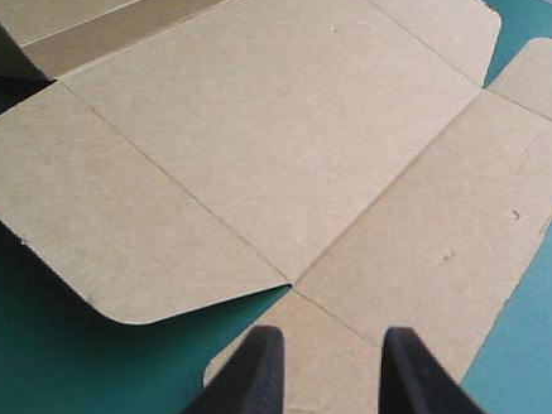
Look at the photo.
At what distance from the camera does the spot at pixel 484,145 appear?

The z-distance from the camera to the spot at pixel 484,145 is 452 mm.

So how far away from us is the spot at pixel 431,22 in this picture?

In camera coordinates, the spot at pixel 431,22 has a depth of 533 mm.

Estimate the depth separation of the spot at pixel 528,6 relative to the spot at pixel 390,182.

In this image, the spot at pixel 528,6 is behind the spot at pixel 390,182 by roughly 219 mm.

